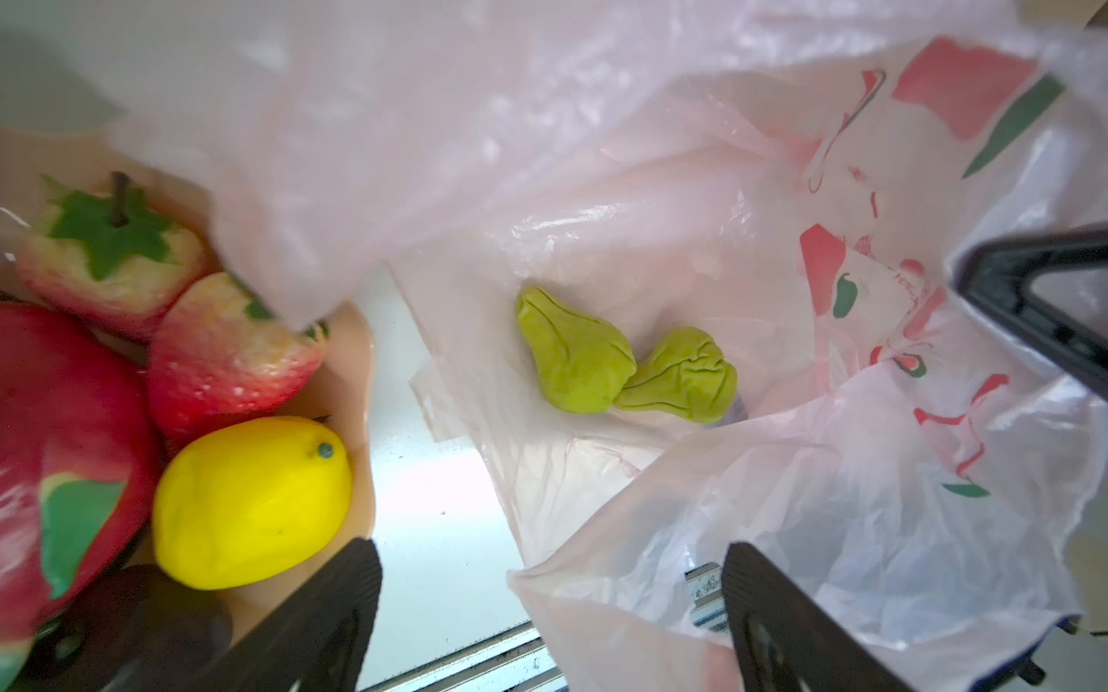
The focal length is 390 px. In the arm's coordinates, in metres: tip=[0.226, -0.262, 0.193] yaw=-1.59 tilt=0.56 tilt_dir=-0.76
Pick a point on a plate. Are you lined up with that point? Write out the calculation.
Plate: pixel (362, 372)
Where the gripper would land: (447, 405)
Offset right in the image ≈ -0.048 m
Offset up in the image ≈ 0.031 m
Image right, in the arm's axes = (cos(yaw), sin(yaw)) = (cos(-1.59), sin(-1.59)) = (-0.019, -1.000)
Image up, in the arm's axes = (-sin(yaw), cos(yaw)) = (1.000, -0.019)
Move = offset right × image right + offset up × image up = -0.048 × (-0.019, -1.000) + 0.031 × (1.000, -0.019) = (0.032, 0.047) m
Target = tip + move = (0.226, -0.262) + (0.032, 0.047) = (0.258, -0.215) m
Length of the move = √(0.032² + 0.047²) = 0.057 m
Lined up (within 0.02 m)? 0.057 ≥ 0.02, so no
